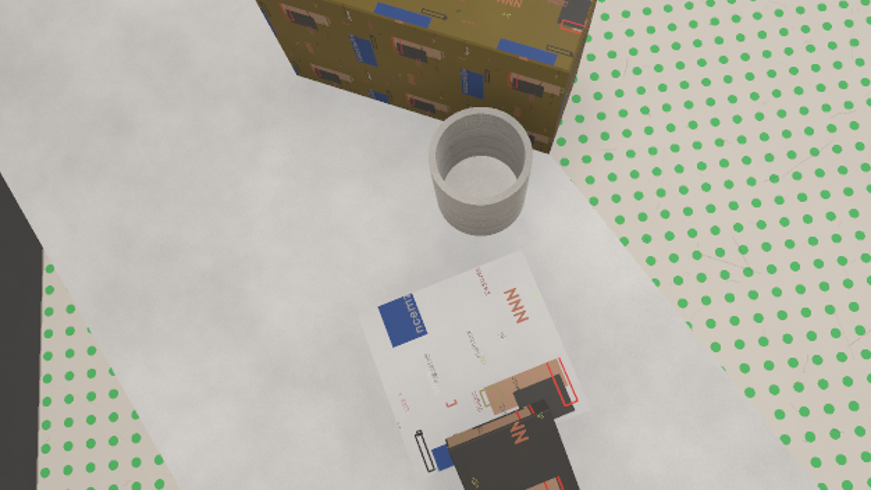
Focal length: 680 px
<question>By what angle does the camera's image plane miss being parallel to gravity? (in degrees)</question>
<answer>76 degrees</answer>
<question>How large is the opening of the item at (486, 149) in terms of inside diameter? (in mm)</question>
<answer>39 mm</answer>
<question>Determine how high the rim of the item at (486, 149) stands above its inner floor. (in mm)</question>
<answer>51 mm</answer>
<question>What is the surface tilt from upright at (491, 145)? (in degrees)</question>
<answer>0 degrees</answer>
